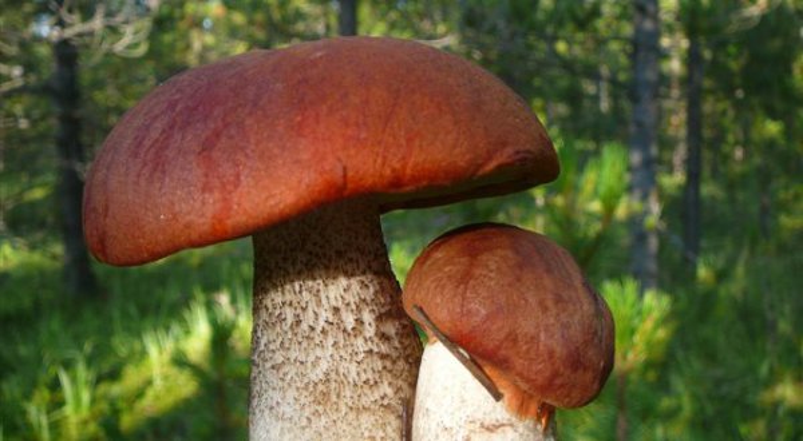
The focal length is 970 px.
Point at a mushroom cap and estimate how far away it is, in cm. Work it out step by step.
Pixel: (304, 142)
Opposite edges: (87, 182), (529, 110)
Size in pixels = √((529 − 87)² + (182 − 110)²) = 448 px
Real size ≈ 13.0 cm
Distance from the camera = focal length × real size ÷ size in pixels = 970 × 13.0 ÷ 448 = 28.1 cm
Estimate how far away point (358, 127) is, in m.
0.276
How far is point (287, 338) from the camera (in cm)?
33.1
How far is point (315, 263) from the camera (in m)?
0.333
